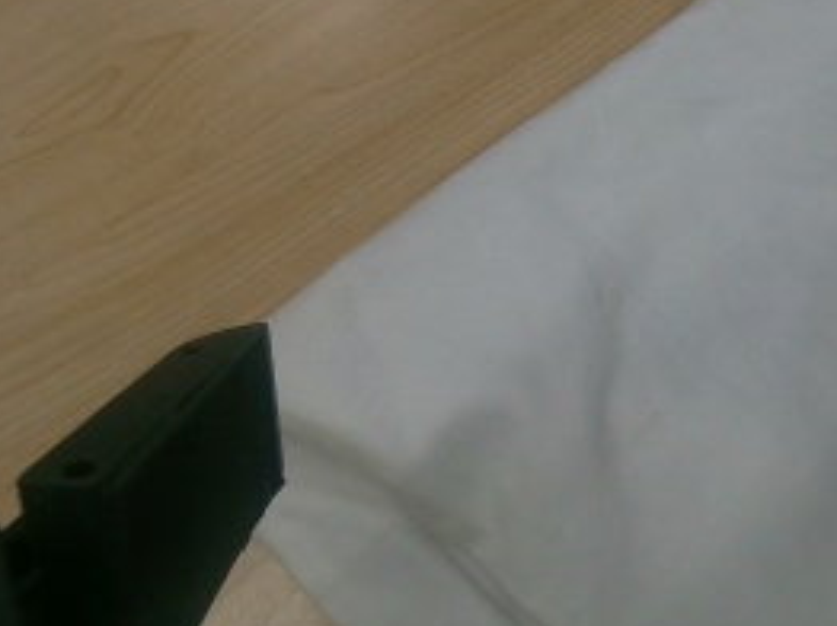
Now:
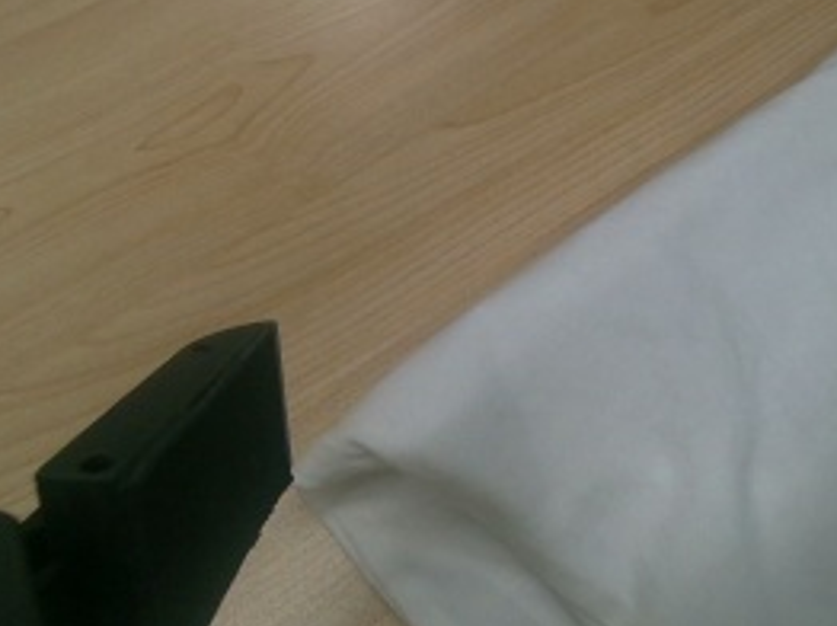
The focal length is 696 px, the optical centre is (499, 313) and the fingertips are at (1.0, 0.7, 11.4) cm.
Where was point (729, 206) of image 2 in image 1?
[595, 147]
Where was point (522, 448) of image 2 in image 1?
[387, 391]
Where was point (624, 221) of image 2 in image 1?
[485, 169]
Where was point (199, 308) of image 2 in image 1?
[83, 284]
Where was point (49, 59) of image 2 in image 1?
out of view
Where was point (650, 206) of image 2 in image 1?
[512, 152]
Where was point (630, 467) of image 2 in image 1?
[490, 402]
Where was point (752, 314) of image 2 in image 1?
[617, 251]
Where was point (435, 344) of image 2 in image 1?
[298, 297]
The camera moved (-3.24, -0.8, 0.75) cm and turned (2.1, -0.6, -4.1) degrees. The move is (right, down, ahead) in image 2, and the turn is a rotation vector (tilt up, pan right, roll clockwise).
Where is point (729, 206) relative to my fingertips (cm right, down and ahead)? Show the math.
In image 1: (595, 147)
Lens distortion: small
Corrected for the turn = (595, 147) rotated by (-2.1, 0.6, 4.1) degrees = (612, 181)
Shift in x = 612 - 729 = -117 px
Pixels from centre = 612 - 499 = 113 px
Depth = (focal length * move right - pixels from centre * move ahead) / shift = (696 * (-3.24) - 113 * 0.75) / (-117) = (-2255.04 - 84.75) / (-117) = -2339.79 / (-117) = 20.0 cm
Right of the camera = (x - centre x) * depth / focal length = (729 - 499) * 20.0 / 696 = 6.6 cm
Down from the camera = (y - centre y) * depth / focal length = (206 - 313) * 20.0 / 696 = -3.1 cm
From the fingertips = (right, down, depth) - fingertips = (6.6, -3.1, 20.0) - (1.0, 0.7, 11.4) = (5.6, -3.8, 8.6) cm
Would the fingertips close on that exact spot? no
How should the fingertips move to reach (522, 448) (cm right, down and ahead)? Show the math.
In image 1: (387, 391)
Lens distortion: small
Corrected for the turn = (387, 391) rotated by (-2.1, 0.6, 4.1) degrees = (388, 409)
Shift in x = 388 - 522 = -134 px
Pixels from centre = 388 - 499 = -111 px
Depth = (focal length * move right - pixels from centre * move ahead) / shift = (696 * (-3.24) - (-111) * 0.75) / (-134) = (-2255.04 - (-83.25)) / (-134) = -2171.79 / (-134) = 16.2 cm
Right of the camera = (x - centre x) * depth / focal length = (522 - 499) * 16.2 / 696 = 0.5 cm
Down from the camera = (y - centre y) * depth / focal length = (448 - 313) * 16.2 / 696 = 3.1 cm
From the fingertips = (right, down, depth) - fingertips = (0.5, 3.1, 16.2) - (1.0, 0.7, 11.4) = (-0.5, 2.4, 4.8) cm
Would the fingertips close on that exact spot? no
